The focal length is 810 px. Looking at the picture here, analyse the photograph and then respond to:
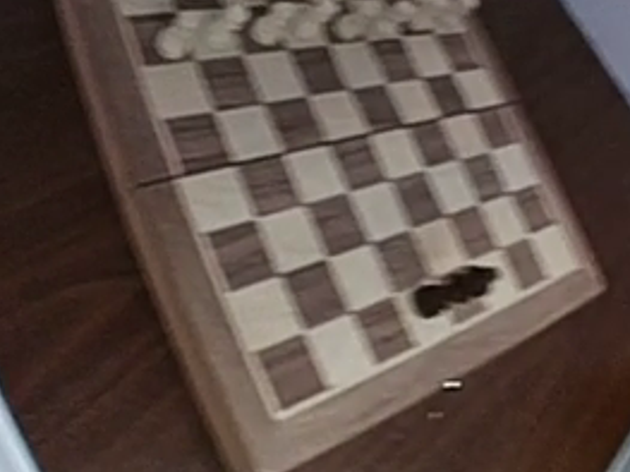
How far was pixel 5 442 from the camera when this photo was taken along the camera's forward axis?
28.0cm

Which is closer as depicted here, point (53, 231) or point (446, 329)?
point (53, 231)

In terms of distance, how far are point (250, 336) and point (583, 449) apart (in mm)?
252

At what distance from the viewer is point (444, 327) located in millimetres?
433

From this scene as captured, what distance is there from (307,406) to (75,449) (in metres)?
0.11

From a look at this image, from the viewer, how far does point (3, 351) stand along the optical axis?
33.0 centimetres

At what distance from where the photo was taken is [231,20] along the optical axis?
39.8cm

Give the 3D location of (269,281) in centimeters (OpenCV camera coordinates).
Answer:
(-2.2, 2.2, 38.5)

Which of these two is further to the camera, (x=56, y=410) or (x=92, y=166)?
(x=92, y=166)

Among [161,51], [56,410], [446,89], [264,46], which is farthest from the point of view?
[446,89]

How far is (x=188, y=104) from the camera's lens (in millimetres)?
393

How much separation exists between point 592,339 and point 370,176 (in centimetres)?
21.3

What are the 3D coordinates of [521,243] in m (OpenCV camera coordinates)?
(0.128, 0.005, 0.491)

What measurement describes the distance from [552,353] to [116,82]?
1.048ft

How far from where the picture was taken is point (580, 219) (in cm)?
57.3

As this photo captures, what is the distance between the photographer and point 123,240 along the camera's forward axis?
1.242ft

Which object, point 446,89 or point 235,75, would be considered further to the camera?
point 446,89

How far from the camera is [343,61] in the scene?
462mm

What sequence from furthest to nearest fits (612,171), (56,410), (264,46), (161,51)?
(612,171)
(264,46)
(161,51)
(56,410)

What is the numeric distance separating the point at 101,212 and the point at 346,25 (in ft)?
0.61

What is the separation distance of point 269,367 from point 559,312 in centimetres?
21.1

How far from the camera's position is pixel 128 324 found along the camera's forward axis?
367mm

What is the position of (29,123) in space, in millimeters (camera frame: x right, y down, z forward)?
(-138, -51, 371)
